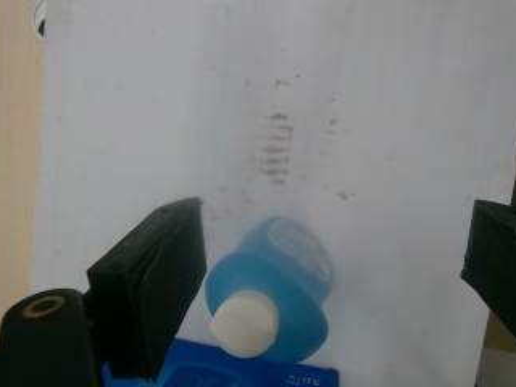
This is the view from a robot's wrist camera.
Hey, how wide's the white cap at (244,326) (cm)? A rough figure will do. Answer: about 3 centimeters
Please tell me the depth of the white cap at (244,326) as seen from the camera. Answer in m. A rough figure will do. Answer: about 0.17 meters
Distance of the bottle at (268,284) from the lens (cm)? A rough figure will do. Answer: about 20 centimeters
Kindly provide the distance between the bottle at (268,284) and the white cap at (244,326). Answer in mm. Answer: about 31 millimeters
